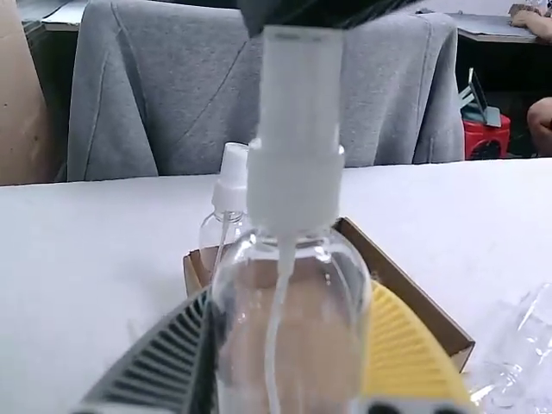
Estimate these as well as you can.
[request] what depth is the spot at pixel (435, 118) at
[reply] 0.563 meters
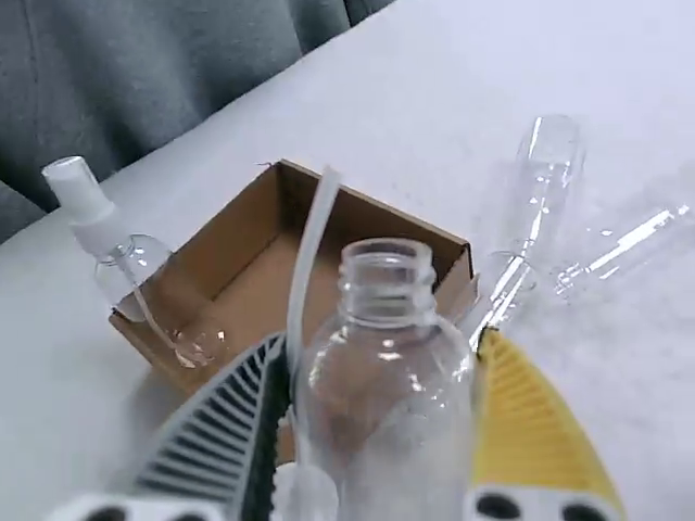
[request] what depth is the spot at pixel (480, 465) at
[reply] 0.080 meters
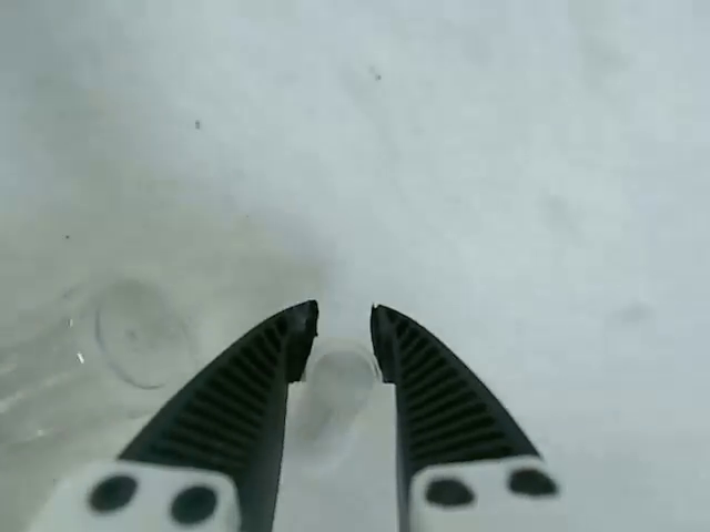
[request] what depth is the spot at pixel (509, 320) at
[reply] 0.157 meters
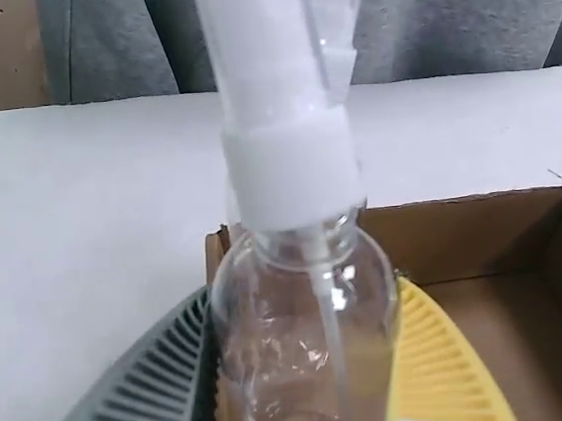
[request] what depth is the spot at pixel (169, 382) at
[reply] 0.088 meters
